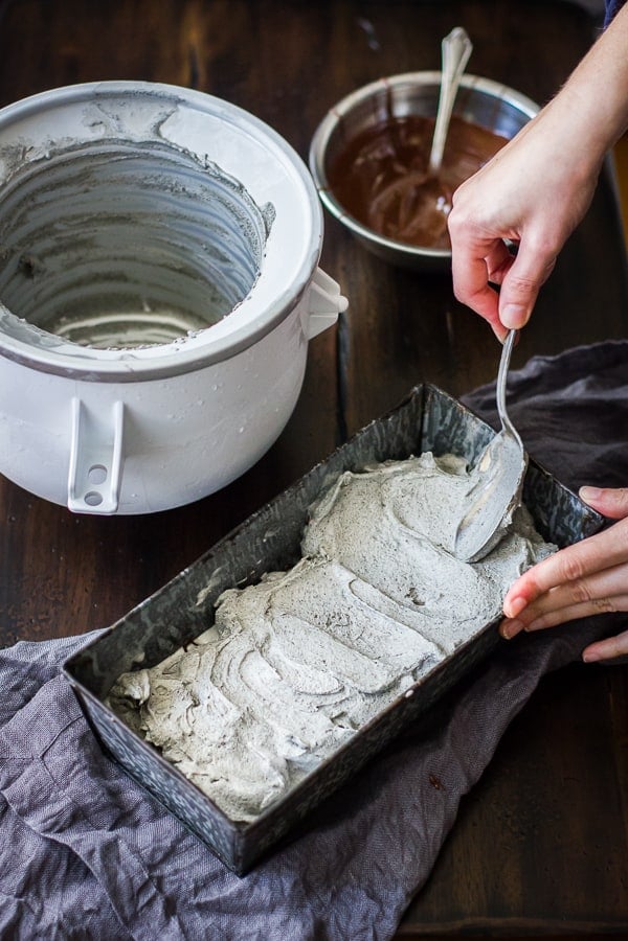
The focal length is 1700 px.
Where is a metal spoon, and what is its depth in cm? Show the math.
Position in the image: (494, 479)
Endpoints: (477, 560), (515, 330)
Span in pixels = sqrt((515 - 477)^2 + (560 - 330)^2) = 233 px
Physical span: about 11.7 cm
Distance from the camera = focal length * physical span / span in pixels = 1700 * 11.7 / 233 = 85.4 cm
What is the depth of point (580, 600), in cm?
85.1
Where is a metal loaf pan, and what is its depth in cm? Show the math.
Position in the image: (282, 552)
Endpoints: (131, 774), (491, 435)
Span in pixels = sqrt((491 - 131)^2 + (774 - 435)^2) = 494 px
Physical span: about 23.9 cm
Distance from the camera = focal length * physical span / span in pixels = 1700 * 23.9 / 494 = 82.2 cm
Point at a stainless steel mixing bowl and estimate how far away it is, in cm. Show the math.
Position in the image: (404, 104)
Endpoints: (327, 206), (488, 78)
Span in pixels = sqrt((488 - 327)^2 + (206 - 78)^2) = 206 px
Physical span: about 12.8 cm
Distance from the camera = focal length * physical span / span in pixels = 1700 * 12.8 / 206 = 105.6 cm
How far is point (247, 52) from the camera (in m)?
1.134
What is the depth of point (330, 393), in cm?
98.2
